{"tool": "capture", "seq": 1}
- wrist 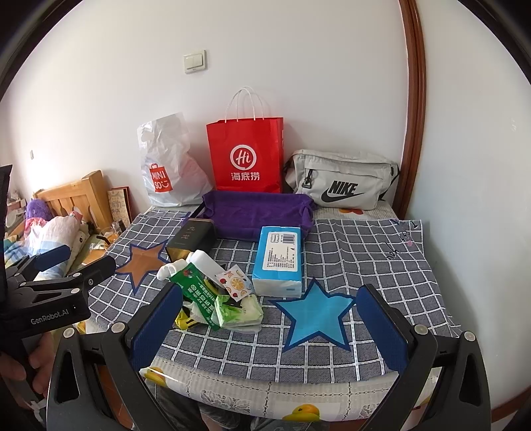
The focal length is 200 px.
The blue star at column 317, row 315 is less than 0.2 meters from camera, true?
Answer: no
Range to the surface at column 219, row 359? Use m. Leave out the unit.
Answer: 0.269
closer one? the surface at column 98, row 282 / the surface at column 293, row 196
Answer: surface at column 98, row 282
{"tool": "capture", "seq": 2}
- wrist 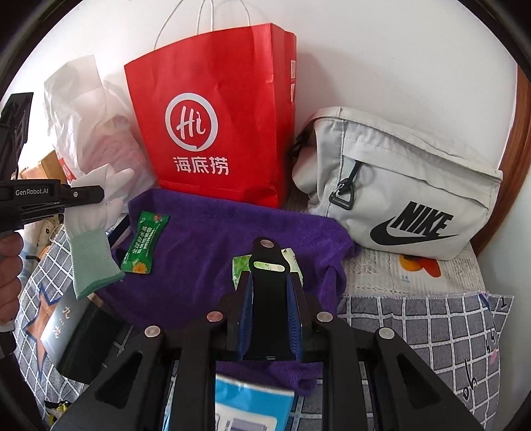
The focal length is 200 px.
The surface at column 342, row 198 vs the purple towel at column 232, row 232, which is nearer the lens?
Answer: surface at column 342, row 198
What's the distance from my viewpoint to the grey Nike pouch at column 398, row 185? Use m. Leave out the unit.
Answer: 0.205
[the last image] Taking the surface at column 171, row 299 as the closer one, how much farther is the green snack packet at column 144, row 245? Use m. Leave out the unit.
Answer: 0.046
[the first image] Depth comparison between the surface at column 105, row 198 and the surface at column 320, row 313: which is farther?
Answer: surface at column 105, row 198
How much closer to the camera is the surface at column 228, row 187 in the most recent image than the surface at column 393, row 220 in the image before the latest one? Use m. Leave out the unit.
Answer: 0.275
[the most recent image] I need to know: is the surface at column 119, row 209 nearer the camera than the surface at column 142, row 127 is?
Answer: yes
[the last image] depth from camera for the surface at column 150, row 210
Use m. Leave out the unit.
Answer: 0.323
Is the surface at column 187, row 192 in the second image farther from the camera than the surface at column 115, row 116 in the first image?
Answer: no
